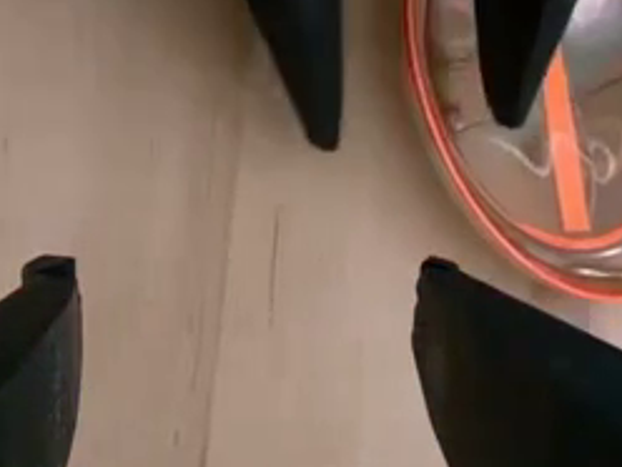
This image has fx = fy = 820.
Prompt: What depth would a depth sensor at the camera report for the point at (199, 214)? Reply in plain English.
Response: Close to 8.3 inches.

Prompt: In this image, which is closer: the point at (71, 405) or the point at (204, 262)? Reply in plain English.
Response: That's the point at (71, 405).

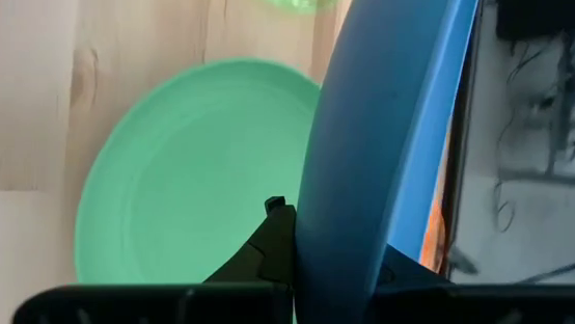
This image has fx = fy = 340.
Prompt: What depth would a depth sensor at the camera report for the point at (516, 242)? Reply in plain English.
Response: Close to 105.6 inches.

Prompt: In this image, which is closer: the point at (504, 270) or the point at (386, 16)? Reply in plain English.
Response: That's the point at (386, 16).

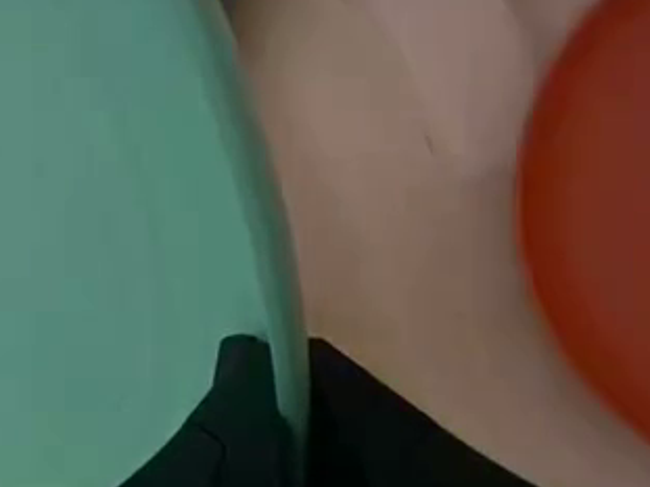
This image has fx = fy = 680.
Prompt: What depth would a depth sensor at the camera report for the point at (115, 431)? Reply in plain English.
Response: Close to 5.3 inches.

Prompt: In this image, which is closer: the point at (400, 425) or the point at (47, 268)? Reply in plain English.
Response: That's the point at (400, 425).

